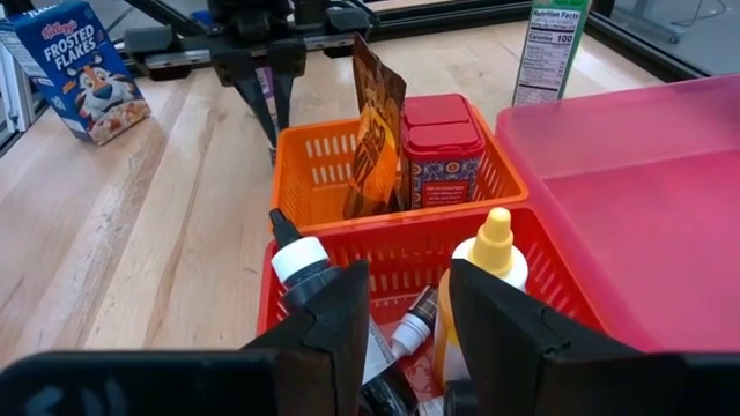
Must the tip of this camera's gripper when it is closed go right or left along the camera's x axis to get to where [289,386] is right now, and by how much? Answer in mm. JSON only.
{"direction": "left", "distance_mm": 19}

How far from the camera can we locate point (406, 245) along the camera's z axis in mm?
212

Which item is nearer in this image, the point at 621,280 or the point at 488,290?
the point at 488,290

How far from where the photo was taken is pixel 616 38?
0.451 meters

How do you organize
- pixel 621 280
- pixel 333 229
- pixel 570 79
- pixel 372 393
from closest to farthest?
pixel 372 393 < pixel 333 229 < pixel 621 280 < pixel 570 79

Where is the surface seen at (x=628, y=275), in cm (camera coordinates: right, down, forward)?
(16.3, 4.1, 23.6)

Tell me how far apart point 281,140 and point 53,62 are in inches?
10.18

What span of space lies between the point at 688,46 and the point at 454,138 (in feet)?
9.158

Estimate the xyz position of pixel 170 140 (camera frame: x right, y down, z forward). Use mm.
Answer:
(-217, -76, 400)

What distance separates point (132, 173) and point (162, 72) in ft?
0.383

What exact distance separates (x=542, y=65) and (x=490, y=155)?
0.133 m

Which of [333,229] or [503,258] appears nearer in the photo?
[503,258]

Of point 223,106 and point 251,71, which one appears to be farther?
point 223,106

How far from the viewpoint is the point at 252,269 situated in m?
0.265

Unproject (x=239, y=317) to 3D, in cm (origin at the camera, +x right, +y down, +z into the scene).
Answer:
(-8.5, 6.8, 23.8)

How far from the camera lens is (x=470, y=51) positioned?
19.49 inches

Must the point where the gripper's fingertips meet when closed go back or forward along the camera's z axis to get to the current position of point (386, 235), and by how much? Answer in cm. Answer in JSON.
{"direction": "forward", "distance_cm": 9.7}

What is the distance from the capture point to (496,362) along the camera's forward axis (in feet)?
0.245

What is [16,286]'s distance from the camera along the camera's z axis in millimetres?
272

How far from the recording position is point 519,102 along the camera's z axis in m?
0.350

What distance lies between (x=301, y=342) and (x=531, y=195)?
0.184m

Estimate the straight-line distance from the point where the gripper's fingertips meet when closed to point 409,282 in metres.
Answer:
0.125

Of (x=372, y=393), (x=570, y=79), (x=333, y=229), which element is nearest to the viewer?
(x=372, y=393)

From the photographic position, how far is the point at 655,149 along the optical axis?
0.296 meters

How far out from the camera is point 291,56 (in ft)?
0.951

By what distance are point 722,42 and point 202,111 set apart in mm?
2940

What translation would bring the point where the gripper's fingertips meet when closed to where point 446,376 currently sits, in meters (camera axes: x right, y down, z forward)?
(0.024, 0.058, 0.063)
